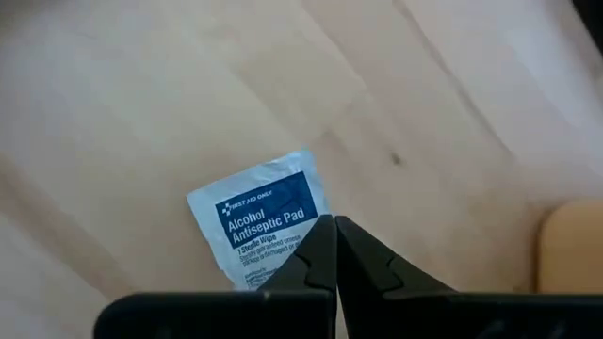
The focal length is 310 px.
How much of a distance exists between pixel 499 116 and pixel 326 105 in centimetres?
11.2

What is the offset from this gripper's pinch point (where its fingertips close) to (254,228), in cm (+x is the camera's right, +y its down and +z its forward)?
(-3.0, 0.4, 1.4)

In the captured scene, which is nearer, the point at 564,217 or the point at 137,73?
the point at 137,73

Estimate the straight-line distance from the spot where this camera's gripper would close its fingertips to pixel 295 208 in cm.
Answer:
2.4

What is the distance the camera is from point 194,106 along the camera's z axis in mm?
120

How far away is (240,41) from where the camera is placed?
12.7 centimetres

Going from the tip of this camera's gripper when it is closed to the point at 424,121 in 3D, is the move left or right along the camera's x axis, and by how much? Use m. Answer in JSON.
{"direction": "right", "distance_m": 0.053}

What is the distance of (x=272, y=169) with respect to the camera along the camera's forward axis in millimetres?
128

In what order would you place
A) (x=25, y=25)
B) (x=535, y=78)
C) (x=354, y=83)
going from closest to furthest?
(x=25, y=25)
(x=354, y=83)
(x=535, y=78)

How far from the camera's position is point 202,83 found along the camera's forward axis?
4.77 inches

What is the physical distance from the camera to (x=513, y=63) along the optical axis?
18.4 cm

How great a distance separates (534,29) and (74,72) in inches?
9.81

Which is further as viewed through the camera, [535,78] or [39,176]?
[535,78]

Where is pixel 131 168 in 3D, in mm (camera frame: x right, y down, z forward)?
(-64, -2, 112)

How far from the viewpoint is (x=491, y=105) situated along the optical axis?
17.7 cm

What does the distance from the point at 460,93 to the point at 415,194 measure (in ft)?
0.209

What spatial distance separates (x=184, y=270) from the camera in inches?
4.62

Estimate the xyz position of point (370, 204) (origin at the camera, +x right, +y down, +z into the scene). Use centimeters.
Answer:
(3.2, 1.6, 14.7)

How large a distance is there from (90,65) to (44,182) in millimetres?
44

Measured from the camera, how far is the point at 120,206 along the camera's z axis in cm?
11.0

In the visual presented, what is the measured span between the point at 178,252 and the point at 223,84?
2.72 inches

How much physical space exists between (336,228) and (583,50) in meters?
0.236

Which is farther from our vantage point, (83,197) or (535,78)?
(535,78)

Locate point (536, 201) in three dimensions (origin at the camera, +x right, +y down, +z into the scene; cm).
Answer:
(14.4, 1.8, 18.7)

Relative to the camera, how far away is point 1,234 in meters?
0.098

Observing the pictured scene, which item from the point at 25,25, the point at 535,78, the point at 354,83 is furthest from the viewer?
the point at 535,78

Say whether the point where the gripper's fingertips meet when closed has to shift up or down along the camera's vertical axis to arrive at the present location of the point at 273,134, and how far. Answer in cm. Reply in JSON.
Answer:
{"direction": "up", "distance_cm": 3.5}
